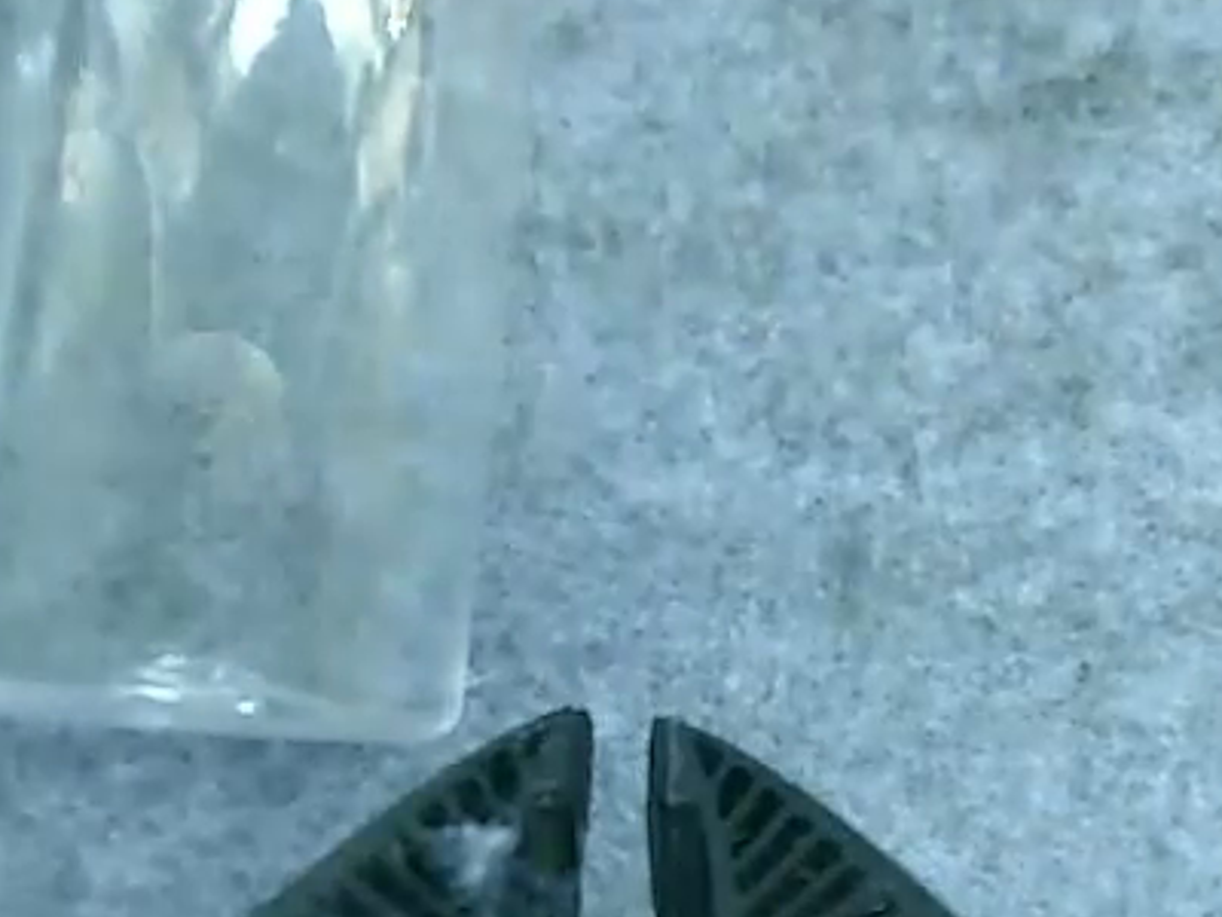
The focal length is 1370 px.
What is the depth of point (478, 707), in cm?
13.3
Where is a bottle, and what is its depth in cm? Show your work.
Pixel: (209, 487)
Edges: (3, 210), (498, 267)
Size in pixels = sqrt((498 - 3)^2 + (267 - 210)^2) = 498 px
Actual size ≈ 4.8 cm
Depth = focal length * actual size / size in pixels = 1370 * 4.8 / 498 = 13.2 cm
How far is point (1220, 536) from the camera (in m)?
0.141
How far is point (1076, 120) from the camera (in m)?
0.145
